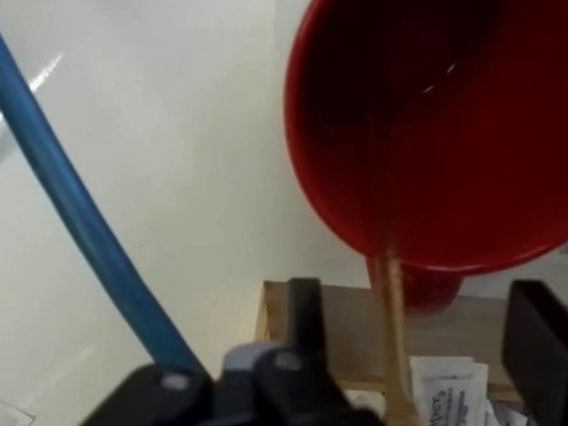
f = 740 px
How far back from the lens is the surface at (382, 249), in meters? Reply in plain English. Looking through the camera, the surface at (382, 249) is about 0.181 m away.
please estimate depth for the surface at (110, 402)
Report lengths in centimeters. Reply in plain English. Measured from the camera, the surface at (110, 402) is 11.1 cm away.
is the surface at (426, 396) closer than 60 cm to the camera Yes.
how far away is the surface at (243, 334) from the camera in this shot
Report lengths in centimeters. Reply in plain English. The surface at (243, 334) is at a depth of 32.1 cm.
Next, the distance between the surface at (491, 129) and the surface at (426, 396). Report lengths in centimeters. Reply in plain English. The vector from the surface at (491, 129) to the surface at (426, 396) has a length of 9.5 cm.
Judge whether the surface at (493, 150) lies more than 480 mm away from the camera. No.
